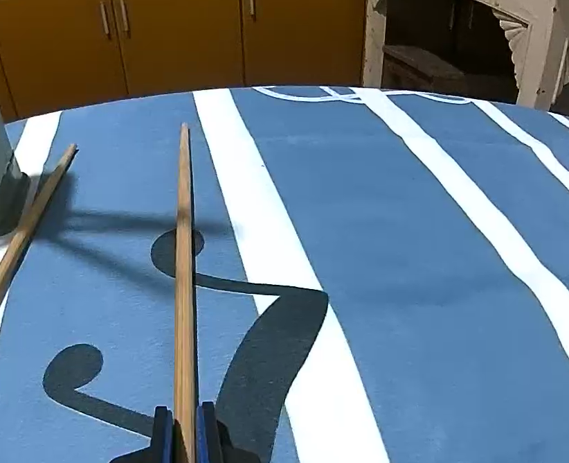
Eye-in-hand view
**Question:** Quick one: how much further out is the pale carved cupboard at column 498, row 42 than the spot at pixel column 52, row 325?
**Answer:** Around 1.131 meters deeper.

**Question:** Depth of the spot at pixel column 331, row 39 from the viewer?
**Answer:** I'd say 1.338 meters.

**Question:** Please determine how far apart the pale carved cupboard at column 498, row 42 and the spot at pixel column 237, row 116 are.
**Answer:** Somewhere around 1.411 meters.

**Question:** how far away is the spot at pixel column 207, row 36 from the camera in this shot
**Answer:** 1.230 meters from the camera.

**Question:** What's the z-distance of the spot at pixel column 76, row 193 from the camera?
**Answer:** Somewhere near 0.213 meters.

